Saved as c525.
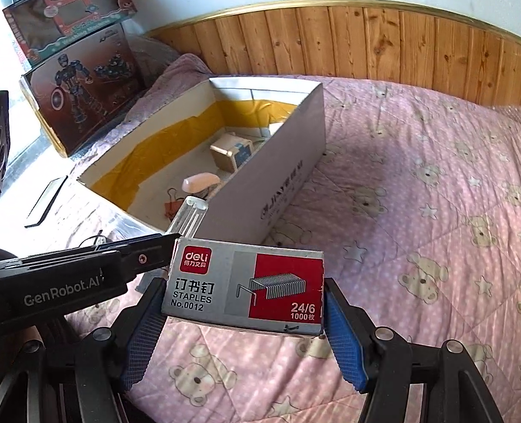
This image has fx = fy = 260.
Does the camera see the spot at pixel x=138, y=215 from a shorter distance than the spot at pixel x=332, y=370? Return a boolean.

False

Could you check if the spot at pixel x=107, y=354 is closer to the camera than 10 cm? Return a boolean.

True

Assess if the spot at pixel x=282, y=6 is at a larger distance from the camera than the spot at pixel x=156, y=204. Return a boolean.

True

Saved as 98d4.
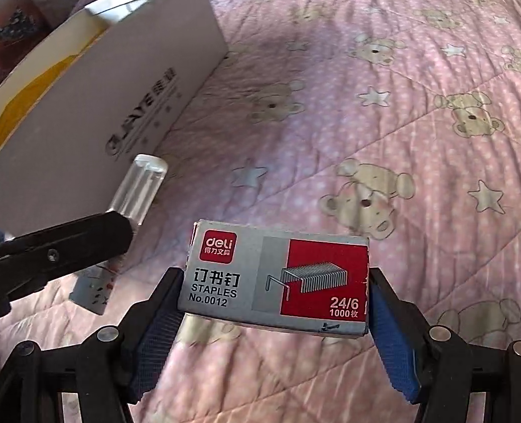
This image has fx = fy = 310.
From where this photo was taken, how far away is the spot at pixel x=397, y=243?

17.2 cm

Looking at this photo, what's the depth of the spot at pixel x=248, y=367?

16.0 cm

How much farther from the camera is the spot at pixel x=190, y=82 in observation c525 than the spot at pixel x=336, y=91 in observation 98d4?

52.9 cm

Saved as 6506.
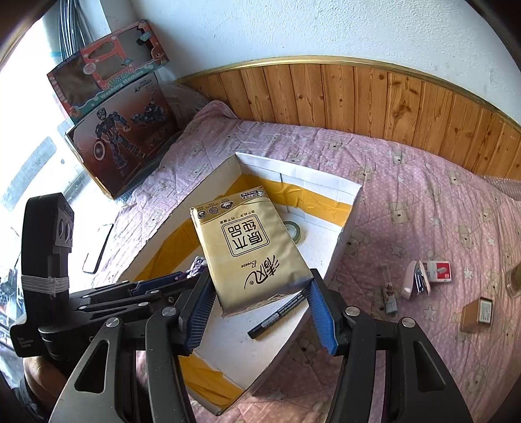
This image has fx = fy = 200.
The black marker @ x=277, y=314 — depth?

26.0 cm

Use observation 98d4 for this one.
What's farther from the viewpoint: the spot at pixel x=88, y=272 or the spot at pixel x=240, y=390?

The spot at pixel x=240, y=390

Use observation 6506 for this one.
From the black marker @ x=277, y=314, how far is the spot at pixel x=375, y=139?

50.5 cm

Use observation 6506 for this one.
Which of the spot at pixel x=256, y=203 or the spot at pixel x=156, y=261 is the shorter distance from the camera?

The spot at pixel x=256, y=203

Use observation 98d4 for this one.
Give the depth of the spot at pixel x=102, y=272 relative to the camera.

11.9 cm

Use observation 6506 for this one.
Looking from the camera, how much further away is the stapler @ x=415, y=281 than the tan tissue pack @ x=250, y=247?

11.5 cm

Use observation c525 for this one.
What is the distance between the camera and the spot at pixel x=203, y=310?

10.0 cm

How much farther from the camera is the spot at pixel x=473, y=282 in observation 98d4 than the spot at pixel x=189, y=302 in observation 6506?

6.3 cm

